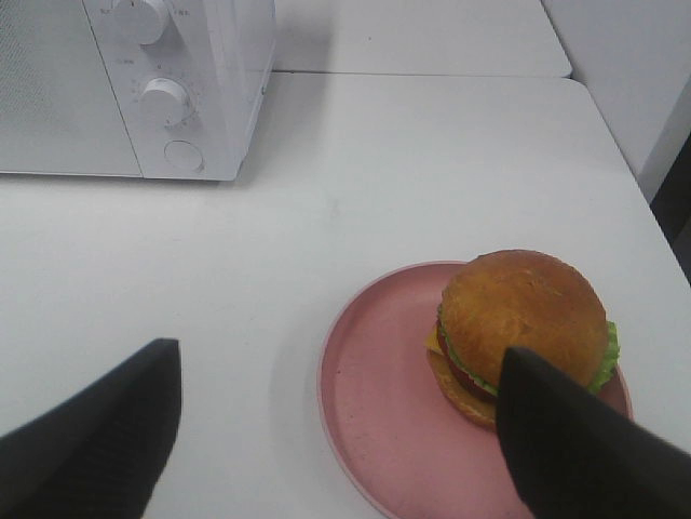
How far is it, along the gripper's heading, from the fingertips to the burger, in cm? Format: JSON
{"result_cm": 16.5}
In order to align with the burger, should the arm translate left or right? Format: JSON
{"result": "right"}
